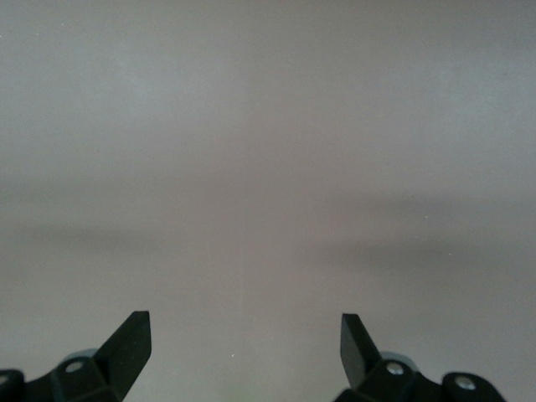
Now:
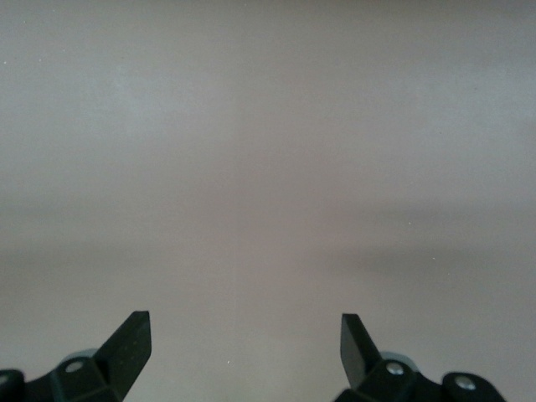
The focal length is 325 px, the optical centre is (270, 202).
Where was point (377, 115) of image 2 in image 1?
[397, 102]
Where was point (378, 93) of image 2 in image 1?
[399, 77]
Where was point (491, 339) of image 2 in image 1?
[505, 339]
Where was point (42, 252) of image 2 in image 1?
[41, 239]
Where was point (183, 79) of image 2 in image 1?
[191, 58]
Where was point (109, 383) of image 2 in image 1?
on the gripper
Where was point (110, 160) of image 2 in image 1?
[112, 143]
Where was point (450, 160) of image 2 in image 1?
[473, 151]
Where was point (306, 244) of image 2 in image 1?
[316, 236]
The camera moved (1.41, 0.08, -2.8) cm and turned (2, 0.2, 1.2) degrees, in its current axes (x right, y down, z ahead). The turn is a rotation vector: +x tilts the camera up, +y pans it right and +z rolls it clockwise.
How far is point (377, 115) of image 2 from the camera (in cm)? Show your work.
In image 1: (397, 102)
Lens distortion: small
Corrected for the turn = (397, 102) rotated by (-2, -0.2, -1.2) degrees = (392, 112)
Parallax in x = 392 - 377 = 15 px
Pixels from centre = 392 - 270 = 122 px
Depth = (focal length * move right - pixels from centre * move ahead) / parallax = (325 * 1.41 - 122 * (-2.8)) / 15 = (458.25 - (-341.6)) / 15 = 799.85 / 15 = 53.3 cm
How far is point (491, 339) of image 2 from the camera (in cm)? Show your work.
In image 1: (505, 339)
Lens distortion: small
Corrected for the turn = (505, 339) rotated by (-2, -0.2, -1.2) degrees = (510, 347)
Parallax in x = 510 - 491 = 19 px
Pixels from centre = 510 - 270 = 240 px
Depth = (focal length * move right - pixels from centre * move ahead) / parallax = (325 * 1.41 - 240 * (-2.8)) / 19 = (458.25 - (-672)) / 19 = 1130.25 / 19 = 59.5 cm
